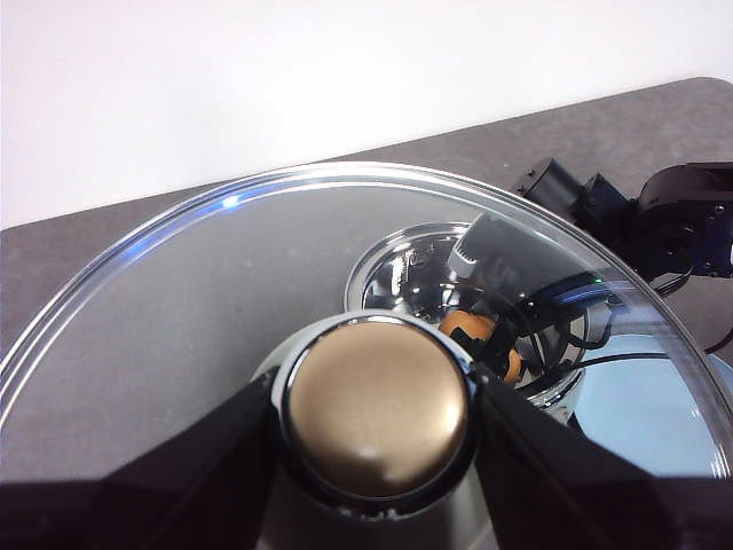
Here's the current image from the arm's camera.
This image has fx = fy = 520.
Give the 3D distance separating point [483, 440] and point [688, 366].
14.2 cm

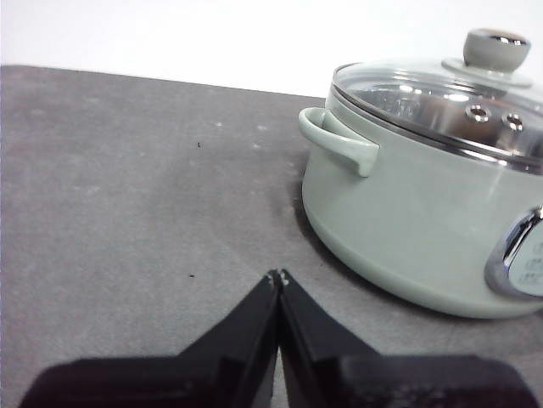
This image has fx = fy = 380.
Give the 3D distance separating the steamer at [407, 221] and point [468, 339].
10.7 cm

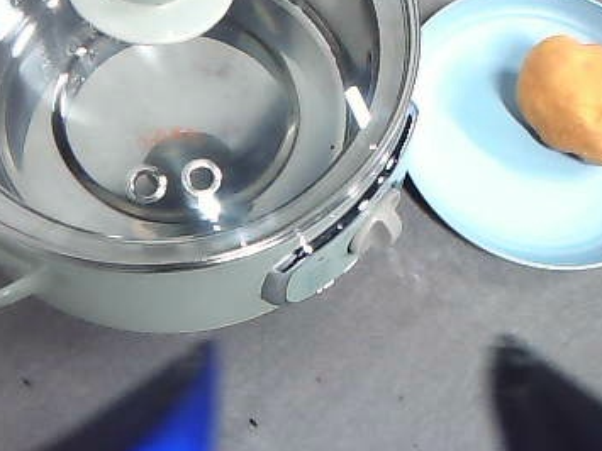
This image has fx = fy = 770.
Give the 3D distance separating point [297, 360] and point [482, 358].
10.9 cm

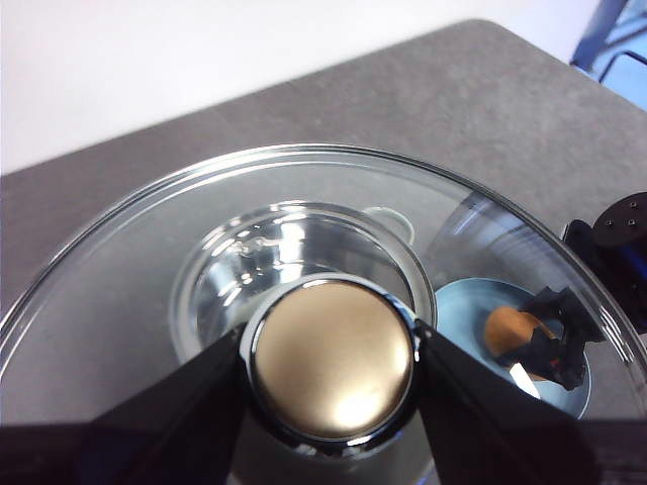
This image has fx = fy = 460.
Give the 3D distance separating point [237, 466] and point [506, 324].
46.8 cm

